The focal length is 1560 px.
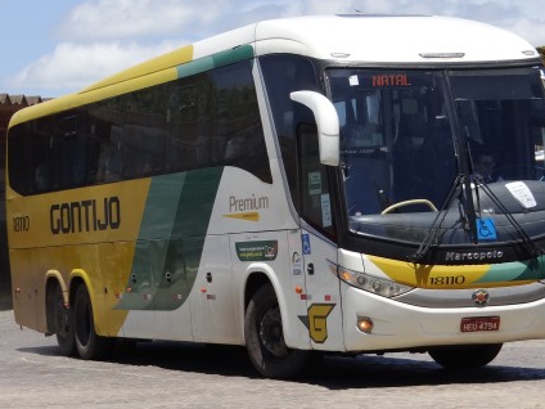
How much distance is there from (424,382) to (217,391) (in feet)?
6.78

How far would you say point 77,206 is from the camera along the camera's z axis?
70.6 feet

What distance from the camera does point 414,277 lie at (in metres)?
14.6

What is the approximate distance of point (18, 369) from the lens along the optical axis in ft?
65.5

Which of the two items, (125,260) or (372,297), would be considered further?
(125,260)

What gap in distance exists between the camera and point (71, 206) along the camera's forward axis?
2179 centimetres

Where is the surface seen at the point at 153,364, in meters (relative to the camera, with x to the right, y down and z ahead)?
(-1.56, 2.10, 20.42)

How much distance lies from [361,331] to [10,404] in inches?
134

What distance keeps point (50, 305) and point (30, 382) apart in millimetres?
5454

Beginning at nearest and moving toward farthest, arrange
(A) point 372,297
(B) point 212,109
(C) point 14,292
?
(A) point 372,297 < (B) point 212,109 < (C) point 14,292

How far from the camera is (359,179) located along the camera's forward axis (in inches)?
580

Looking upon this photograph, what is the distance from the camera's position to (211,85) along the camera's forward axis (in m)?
17.4

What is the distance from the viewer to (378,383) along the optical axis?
1557 cm

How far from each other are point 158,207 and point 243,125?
8.78 ft

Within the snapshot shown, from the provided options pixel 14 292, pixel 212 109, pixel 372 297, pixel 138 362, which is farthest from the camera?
pixel 14 292

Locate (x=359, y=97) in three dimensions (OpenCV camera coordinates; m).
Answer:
(0.84, -1.03, 14.98)

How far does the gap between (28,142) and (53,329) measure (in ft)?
9.62

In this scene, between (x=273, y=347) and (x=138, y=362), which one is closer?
(x=273, y=347)

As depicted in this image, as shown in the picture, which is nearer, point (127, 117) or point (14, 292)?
point (127, 117)

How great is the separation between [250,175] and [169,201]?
7.67 ft

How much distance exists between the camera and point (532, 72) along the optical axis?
51.4 ft

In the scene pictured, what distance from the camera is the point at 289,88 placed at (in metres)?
15.6

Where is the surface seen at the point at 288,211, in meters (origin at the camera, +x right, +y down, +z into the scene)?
(0.16, 0.07, 15.65)
